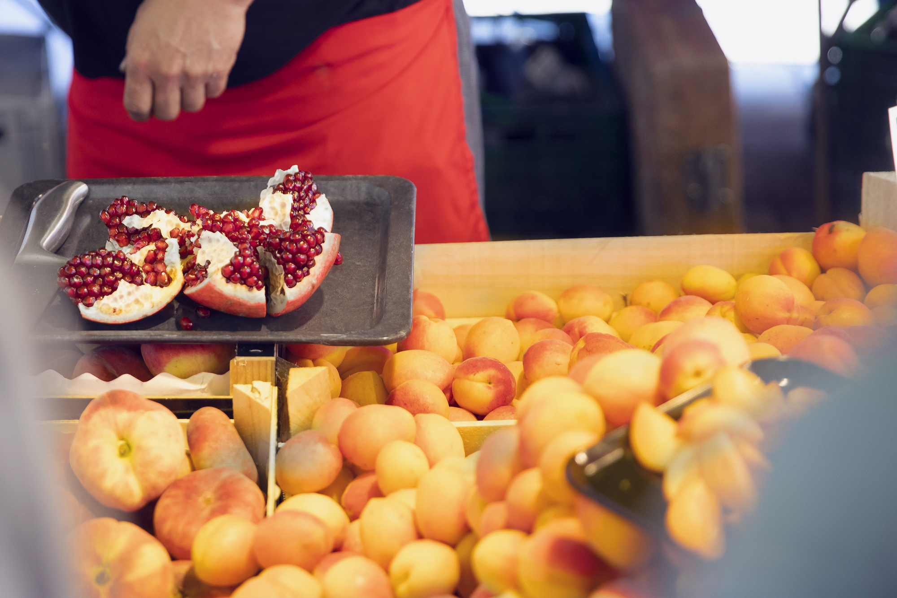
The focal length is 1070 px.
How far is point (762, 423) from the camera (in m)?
0.543
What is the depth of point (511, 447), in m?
0.589
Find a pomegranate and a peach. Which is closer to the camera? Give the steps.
Pomegranate: pixel (123, 282), depth ≈ 80.3 cm
Peach: pixel (126, 449), depth ≈ 68.1 cm
Comparison: 68.1 < 80.3
Closer: peach
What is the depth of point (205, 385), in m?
0.769
